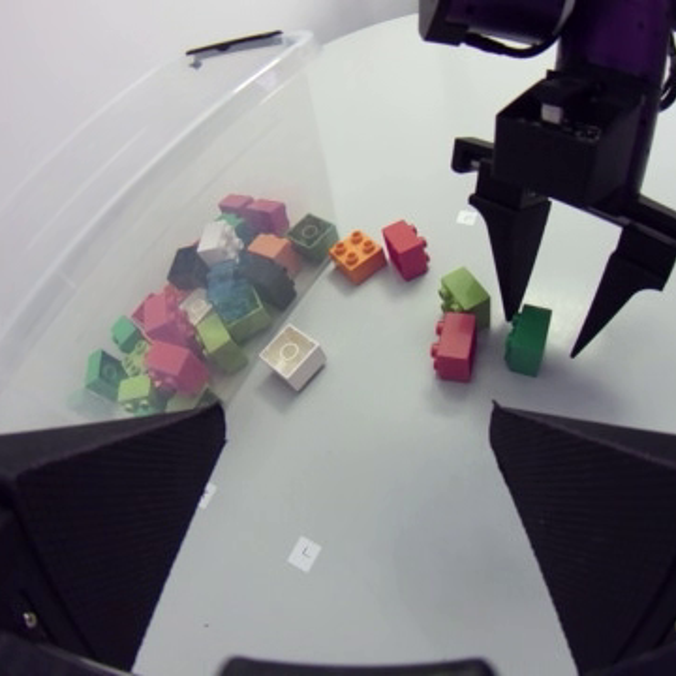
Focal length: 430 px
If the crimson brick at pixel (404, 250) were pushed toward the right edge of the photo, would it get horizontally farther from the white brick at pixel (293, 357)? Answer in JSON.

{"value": "yes"}

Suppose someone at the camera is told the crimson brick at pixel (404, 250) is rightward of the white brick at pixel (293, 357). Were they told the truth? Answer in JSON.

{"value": "yes"}

